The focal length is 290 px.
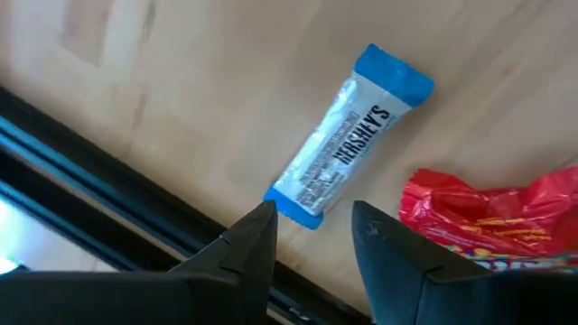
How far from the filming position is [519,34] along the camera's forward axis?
0.356ft

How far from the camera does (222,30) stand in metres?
0.135

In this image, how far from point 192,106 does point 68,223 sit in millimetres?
134

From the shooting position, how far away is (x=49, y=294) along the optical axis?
3.4 cm

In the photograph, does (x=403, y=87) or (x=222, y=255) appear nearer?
(x=222, y=255)

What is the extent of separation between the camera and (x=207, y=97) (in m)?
0.153

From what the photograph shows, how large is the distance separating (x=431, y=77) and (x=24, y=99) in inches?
9.38

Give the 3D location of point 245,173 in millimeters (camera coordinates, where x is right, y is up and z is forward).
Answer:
(-26, -5, 169)

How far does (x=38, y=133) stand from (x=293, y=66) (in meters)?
0.161

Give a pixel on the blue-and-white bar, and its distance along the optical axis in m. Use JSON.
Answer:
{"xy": [348, 135], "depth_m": 0.130}

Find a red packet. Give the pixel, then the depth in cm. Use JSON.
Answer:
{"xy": [493, 216], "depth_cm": 12.4}

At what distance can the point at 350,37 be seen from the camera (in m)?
0.123

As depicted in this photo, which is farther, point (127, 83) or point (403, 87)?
point (127, 83)

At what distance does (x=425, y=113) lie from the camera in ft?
0.424

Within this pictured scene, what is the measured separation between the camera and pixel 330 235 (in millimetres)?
173

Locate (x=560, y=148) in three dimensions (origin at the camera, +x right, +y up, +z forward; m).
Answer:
(0.114, 0.007, 0.122)

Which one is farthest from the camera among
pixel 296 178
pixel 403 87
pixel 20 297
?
pixel 296 178

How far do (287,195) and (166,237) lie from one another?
8.9 centimetres

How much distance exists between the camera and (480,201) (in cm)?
12.7
